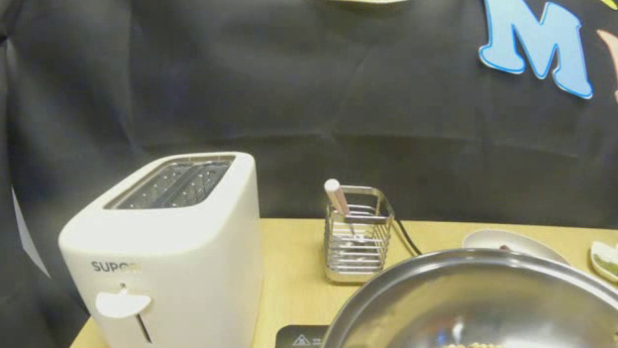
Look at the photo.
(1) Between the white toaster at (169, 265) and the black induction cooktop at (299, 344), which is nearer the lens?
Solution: I'd say the white toaster.
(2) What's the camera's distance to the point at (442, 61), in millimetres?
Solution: Roughly 544 millimetres from the viewpoint.
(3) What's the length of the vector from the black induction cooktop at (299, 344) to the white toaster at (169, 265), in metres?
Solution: Looks like 0.142 metres.
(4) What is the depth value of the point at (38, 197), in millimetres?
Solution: Around 504 millimetres.
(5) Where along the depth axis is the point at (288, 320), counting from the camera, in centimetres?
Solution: I'd say 32.0 centimetres.
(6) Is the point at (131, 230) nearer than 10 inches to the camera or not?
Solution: Yes.
